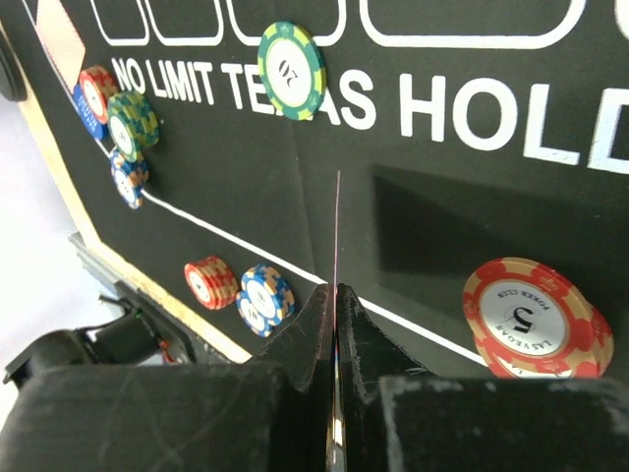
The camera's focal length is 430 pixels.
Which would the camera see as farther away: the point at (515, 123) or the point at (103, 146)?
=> Comparing how far the point at (515, 123) and the point at (103, 146) are from the camera, the farther is the point at (103, 146).
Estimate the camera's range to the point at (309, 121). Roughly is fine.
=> The distance from the camera to the point at (309, 121) is 8 inches.
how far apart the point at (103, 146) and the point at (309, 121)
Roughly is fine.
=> Straight-line distance, the point at (103, 146) to the point at (309, 121): 12 inches.
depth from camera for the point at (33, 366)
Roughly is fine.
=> From where the picture was taken, the point at (33, 366) is about 19 inches away.
